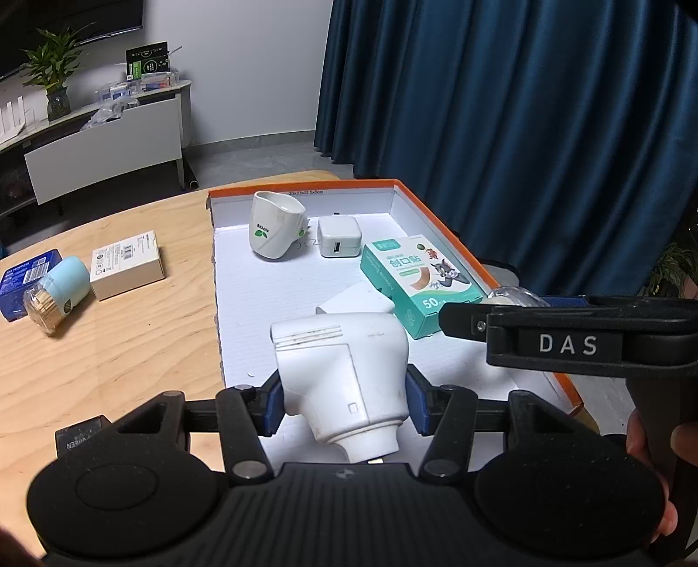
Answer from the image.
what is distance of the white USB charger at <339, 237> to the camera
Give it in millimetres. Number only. 316
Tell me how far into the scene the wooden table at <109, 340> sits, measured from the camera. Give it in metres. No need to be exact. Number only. 0.22
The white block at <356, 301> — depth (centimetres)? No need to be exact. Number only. 25
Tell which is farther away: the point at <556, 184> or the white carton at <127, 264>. point at <556, 184>
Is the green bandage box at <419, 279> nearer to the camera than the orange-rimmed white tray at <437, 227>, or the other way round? green bandage box
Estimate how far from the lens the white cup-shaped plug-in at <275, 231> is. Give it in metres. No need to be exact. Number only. 0.29
